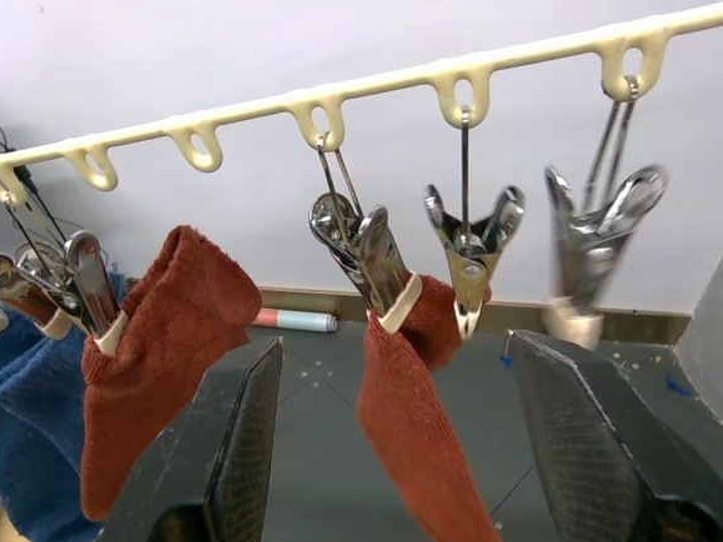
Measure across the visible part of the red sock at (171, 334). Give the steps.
Real size ≈ 9.5 cm
Edges: (85, 444), (230, 260)
Size in pixels = √((230 − 85)² + (444 − 260)²) = 234 px
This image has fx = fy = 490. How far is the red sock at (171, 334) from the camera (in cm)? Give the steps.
Depth = focal length × real size / size in pixels = 490 × 9.5 / 234 = 19.9 cm
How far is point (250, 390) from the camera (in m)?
0.077
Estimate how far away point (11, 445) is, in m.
0.234
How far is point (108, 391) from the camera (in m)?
0.186
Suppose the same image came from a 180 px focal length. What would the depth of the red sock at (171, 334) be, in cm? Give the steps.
Depth = focal length × real size / size in pixels = 180 × 9.5 / 234 = 7.3 cm
